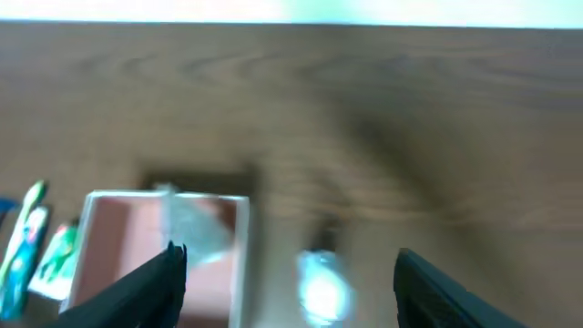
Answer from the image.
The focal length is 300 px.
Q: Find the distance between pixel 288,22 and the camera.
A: ~542 mm
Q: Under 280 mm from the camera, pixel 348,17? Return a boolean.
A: False
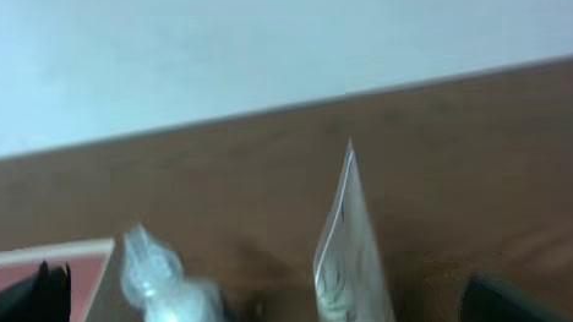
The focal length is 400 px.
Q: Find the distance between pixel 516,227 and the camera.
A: ~397 mm
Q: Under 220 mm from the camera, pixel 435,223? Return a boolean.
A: False
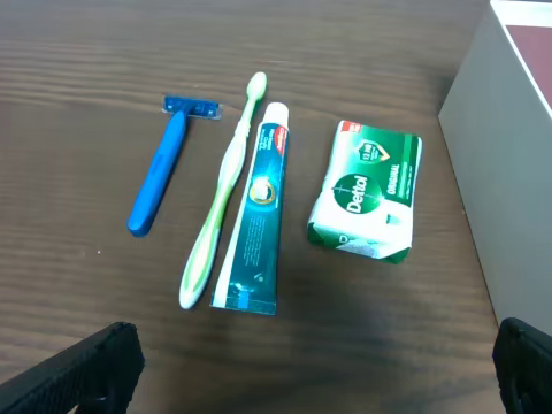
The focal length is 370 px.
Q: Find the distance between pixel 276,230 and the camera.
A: ~217 mm
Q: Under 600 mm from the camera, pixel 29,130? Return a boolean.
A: True
